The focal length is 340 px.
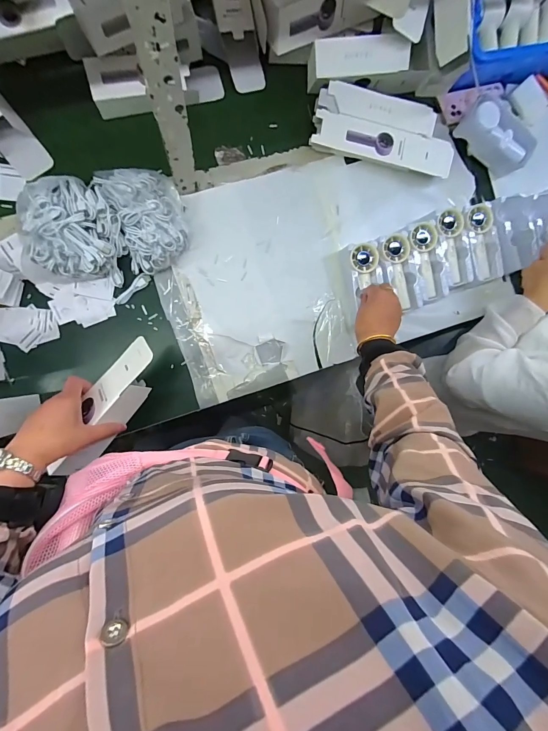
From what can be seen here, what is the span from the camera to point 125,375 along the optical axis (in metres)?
0.496

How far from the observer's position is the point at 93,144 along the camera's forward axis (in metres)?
0.689

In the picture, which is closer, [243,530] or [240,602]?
[240,602]

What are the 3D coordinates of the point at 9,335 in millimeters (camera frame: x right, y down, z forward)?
(-488, -56, 621)

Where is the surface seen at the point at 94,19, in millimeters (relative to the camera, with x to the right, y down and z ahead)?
(-283, -545, 532)

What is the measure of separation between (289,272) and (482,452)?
144.9cm

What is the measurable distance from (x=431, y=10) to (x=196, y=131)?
482 millimetres

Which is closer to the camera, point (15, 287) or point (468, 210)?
point (15, 287)

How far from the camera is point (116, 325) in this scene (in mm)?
648

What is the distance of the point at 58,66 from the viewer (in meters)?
0.634

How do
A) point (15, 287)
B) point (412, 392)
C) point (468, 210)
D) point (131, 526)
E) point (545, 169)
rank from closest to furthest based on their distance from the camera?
1. point (131, 526)
2. point (412, 392)
3. point (15, 287)
4. point (468, 210)
5. point (545, 169)

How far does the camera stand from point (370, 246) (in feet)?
2.159

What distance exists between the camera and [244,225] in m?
0.675

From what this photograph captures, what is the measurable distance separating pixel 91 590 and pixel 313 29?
2.838 feet

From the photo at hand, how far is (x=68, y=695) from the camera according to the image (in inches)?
6.03

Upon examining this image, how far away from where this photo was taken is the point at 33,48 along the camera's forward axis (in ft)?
1.995

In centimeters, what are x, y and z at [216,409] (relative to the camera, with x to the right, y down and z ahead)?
(-21.4, 16.3, 125.1)

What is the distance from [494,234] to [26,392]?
3.240 feet

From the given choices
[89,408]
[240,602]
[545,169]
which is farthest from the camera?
[545,169]

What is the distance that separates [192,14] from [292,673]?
35.20 inches

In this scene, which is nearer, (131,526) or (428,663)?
(428,663)

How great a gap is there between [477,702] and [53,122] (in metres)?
0.948

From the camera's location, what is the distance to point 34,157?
2.071ft
